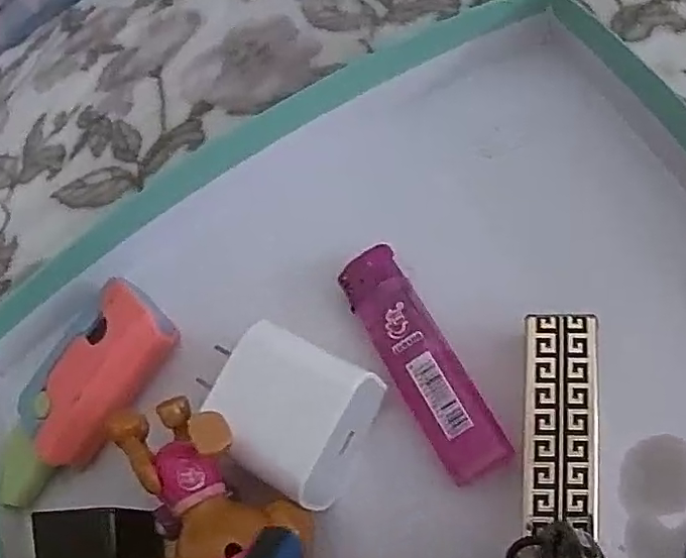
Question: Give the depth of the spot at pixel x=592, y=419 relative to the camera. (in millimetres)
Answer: The camera is 150 millimetres from the spot at pixel x=592, y=419.

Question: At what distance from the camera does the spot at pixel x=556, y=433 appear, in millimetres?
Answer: The spot at pixel x=556, y=433 sits about 152 millimetres away.

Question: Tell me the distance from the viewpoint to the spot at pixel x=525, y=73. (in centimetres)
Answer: Depth: 22.6 centimetres.

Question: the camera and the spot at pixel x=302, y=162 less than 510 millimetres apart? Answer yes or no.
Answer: yes

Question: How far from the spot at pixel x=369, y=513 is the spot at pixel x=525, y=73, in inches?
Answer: They're about 6.7 inches apart.

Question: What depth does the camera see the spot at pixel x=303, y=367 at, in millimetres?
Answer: The depth is 173 millimetres.

